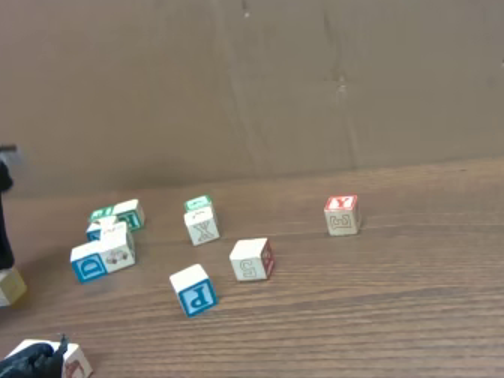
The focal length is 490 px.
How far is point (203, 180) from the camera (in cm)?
73.5
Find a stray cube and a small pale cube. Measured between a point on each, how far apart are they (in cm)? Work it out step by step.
Stray cube: pixel (192, 285), depth ≈ 42.8 cm
Small pale cube: pixel (2, 287), depth ≈ 50.7 cm
Difference across the image ≈ 22.3 cm
Depth difference = 50.7 - 42.8 = 7.9 cm
Total distance = √(difference across the image² + depth difference²) = √(22.3² + 7.9²) = 23.7 cm
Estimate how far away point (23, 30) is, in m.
0.710
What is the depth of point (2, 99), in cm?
78.3
